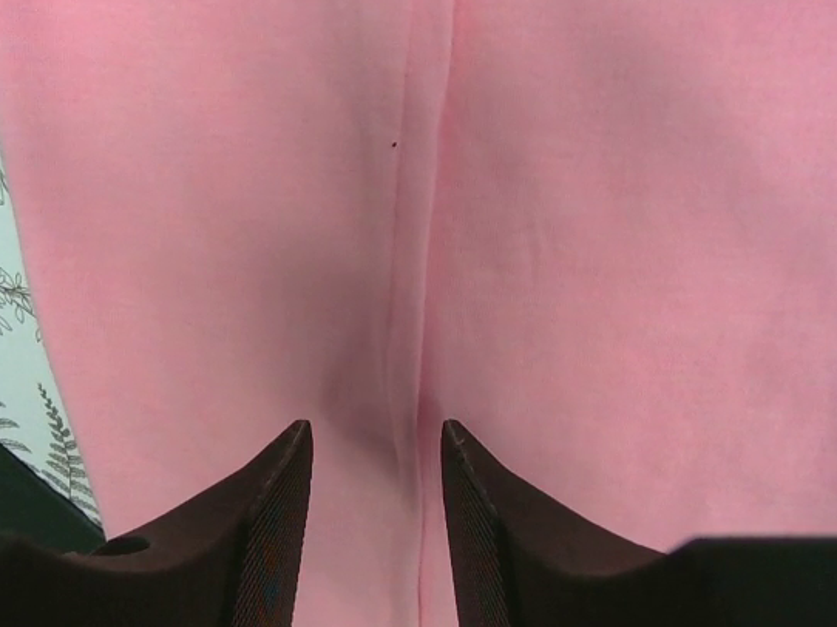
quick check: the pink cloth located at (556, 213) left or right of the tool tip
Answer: Right.
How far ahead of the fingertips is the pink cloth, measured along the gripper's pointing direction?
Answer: 0.026 metres.
